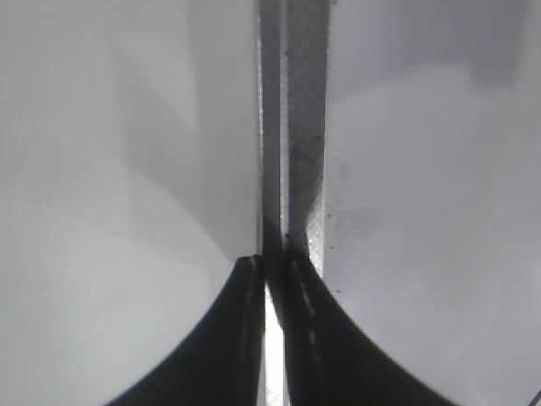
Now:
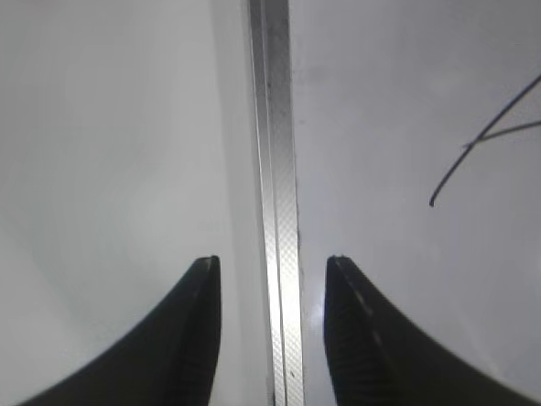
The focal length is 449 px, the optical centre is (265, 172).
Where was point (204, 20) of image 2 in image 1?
[177, 128]
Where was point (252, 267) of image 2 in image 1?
out of view
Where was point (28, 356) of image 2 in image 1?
out of view
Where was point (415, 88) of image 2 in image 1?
[527, 243]
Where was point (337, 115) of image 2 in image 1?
[394, 279]
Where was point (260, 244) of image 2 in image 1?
out of view
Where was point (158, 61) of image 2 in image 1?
[96, 191]
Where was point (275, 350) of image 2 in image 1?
out of view
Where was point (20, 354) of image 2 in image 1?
out of view
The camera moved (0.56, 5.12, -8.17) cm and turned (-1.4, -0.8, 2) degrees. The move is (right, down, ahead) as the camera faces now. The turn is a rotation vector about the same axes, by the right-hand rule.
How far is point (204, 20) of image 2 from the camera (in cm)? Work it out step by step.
Same point in image 1: (177, 128)
Lens distortion: small
With the camera's turn undone = (177, 128) rotated by (1.4, 0.8, -2) degrees = (182, 120)
Disparity in y = 120 - 20 = 100 px
Pixels from centre = 120 - 172 = -52 px
Depth = (focal length * move down - pixels from centre * move ahead) / disparity = (449 * 5.12 - (-52) * (-8.17)) / 100 = (2298.88 - 424.84) / 100 = 1874.04 / 100 = 18.7 cm
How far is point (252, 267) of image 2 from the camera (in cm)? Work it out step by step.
Same point in image 1: out of view, so can't triangulate
Depth by eye ≈ 23.7 cm
